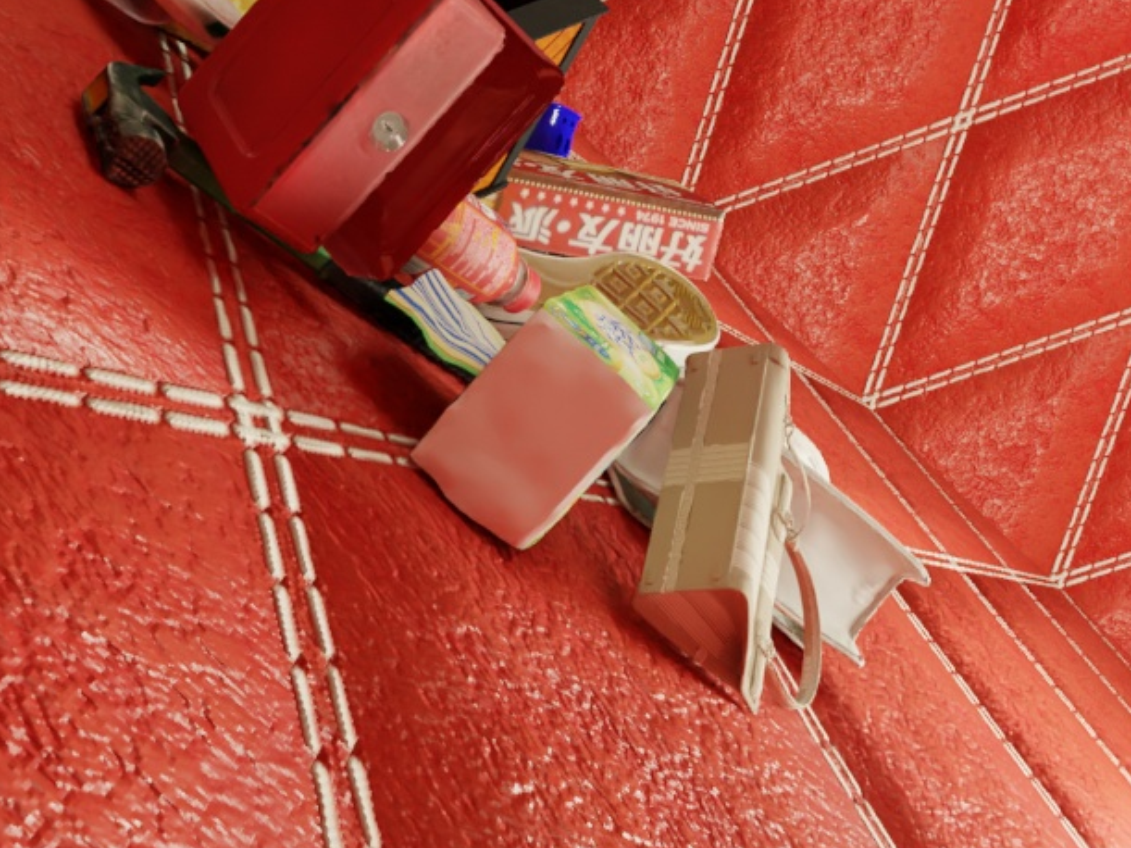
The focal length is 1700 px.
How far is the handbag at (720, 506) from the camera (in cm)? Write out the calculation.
Edge pixels: (769, 344), (717, 681)
Physical size parallel to the image plane ≈ 19.6 cm
Size in the image = √((769 − 717)² + (681 − 344)²) = 341 px
Depth = focal length × physical size / size in the image = 1700 × 19.6 / 341 = 97.7 cm
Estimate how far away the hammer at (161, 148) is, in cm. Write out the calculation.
Edge pixels: (86, 85), (479, 374)
Physical size parallel to the image plane ≈ 27.3 cm
Size in the image = √((479 − 86)² + (374 − 85)²) = 488 px
Depth = focal length × physical size / size in the image = 1700 × 27.3 / 488 = 95.1 cm
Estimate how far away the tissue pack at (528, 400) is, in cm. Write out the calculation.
Edge pixels: (632, 321), (460, 512)
Physical size parallel to the image plane ≈ 13.6 cm
Size in the image = √((632 − 460)² + (512 − 321)²) = 257 px
Depth = focal length × physical size / size in the image = 1700 × 13.6 / 257 = 90.0 cm
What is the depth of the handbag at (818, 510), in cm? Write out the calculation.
Edge pixels: (651, 420), (886, 601)
Physical size parallel to the image plane ≈ 19.6 cm
Size in the image = √((886 − 651)² + (601 − 420)²) = 297 px
Depth = focal length × physical size / size in the image = 1700 × 19.6 / 297 = 112.2 cm
